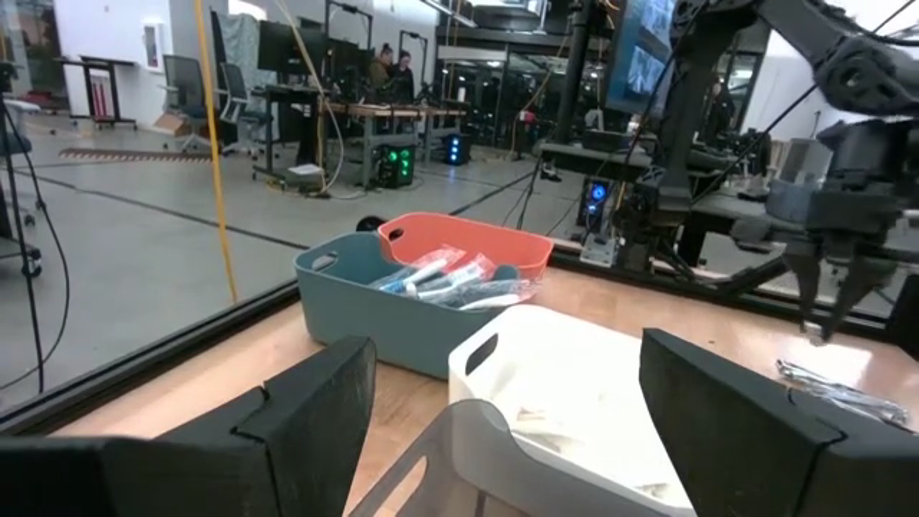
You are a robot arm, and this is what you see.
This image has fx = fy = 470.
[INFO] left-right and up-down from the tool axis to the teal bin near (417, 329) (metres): 0.050 to the left, 0.130 down
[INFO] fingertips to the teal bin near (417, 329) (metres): 0.289
